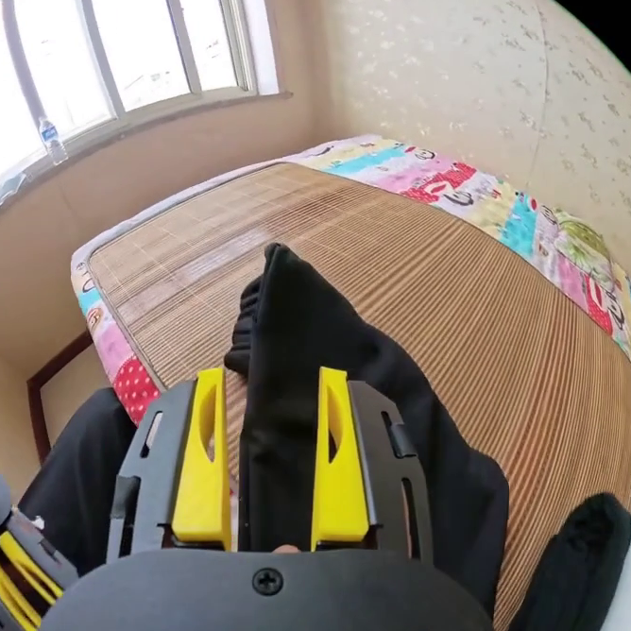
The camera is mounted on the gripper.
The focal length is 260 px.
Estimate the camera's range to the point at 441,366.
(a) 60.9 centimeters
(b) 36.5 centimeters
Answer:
(b) 36.5 centimeters
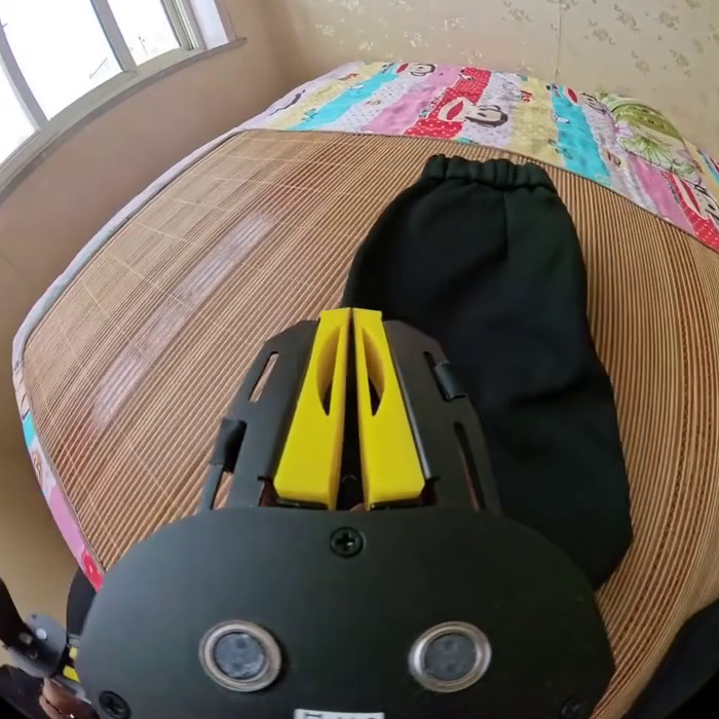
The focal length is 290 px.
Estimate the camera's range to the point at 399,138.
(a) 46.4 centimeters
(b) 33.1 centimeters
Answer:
(a) 46.4 centimeters
